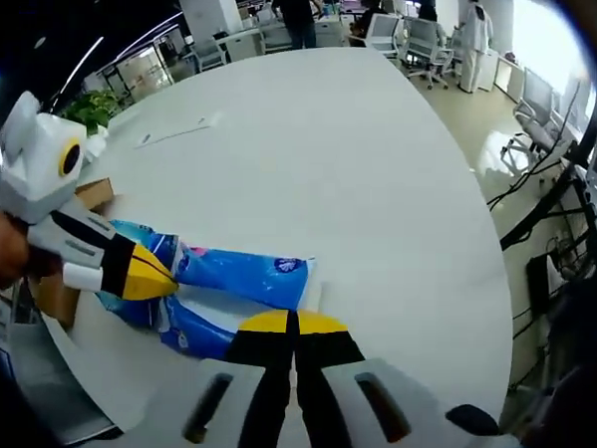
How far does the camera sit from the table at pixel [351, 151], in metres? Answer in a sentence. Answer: Measured from the camera, the table at pixel [351, 151] is 0.26 m away.
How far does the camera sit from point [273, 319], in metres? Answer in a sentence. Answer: Measured from the camera, point [273, 319] is 0.09 m away.
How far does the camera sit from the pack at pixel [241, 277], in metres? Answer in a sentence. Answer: Measured from the camera, the pack at pixel [241, 277] is 0.14 m away.
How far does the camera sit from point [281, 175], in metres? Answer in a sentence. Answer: Measured from the camera, point [281, 175] is 0.25 m away.
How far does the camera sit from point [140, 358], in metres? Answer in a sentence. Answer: Measured from the camera, point [140, 358] is 0.15 m away.
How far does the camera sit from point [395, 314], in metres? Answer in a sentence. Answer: Measured from the camera, point [395, 314] is 0.15 m away.
